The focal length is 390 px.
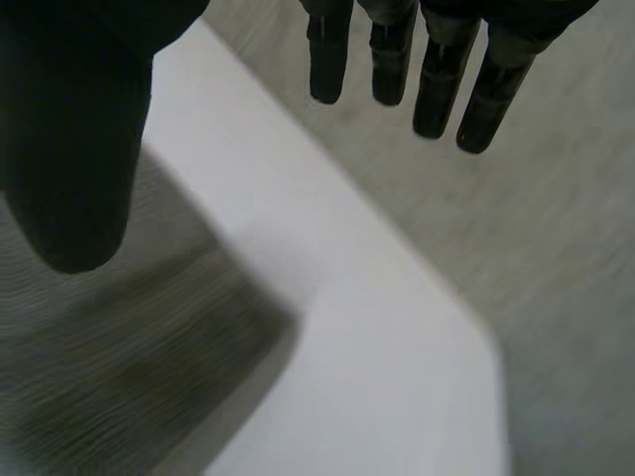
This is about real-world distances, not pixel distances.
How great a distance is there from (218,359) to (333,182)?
39.5cm

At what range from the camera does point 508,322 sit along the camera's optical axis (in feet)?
2.031

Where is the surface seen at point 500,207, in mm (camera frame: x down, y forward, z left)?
(-40, 572, -274)

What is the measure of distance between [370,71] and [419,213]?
0.749ft

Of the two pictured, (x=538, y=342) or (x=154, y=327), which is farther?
(x=538, y=342)

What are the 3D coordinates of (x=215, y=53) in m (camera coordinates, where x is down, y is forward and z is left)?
(-0.290, 0.620, 0.156)

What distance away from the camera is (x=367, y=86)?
0.589 metres

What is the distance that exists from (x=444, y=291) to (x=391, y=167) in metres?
0.221

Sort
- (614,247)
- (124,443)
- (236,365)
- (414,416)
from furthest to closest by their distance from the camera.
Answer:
(614,247) > (414,416) > (236,365) > (124,443)

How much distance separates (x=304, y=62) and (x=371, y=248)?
0.312 metres

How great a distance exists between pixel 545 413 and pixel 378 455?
18.63 inches

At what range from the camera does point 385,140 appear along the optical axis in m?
0.604

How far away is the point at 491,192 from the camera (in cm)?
57.0

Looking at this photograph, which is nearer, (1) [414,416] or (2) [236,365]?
(2) [236,365]

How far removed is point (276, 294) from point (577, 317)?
0.491 m

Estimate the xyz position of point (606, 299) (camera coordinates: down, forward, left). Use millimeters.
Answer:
(94, 555, -420)

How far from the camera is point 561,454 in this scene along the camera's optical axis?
652 mm

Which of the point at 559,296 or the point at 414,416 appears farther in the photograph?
the point at 559,296

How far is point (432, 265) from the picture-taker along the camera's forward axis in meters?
0.637

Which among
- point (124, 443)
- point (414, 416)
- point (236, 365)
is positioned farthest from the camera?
point (414, 416)

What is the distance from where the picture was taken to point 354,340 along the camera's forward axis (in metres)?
0.385

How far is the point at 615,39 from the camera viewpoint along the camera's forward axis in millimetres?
464

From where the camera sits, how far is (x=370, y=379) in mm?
368
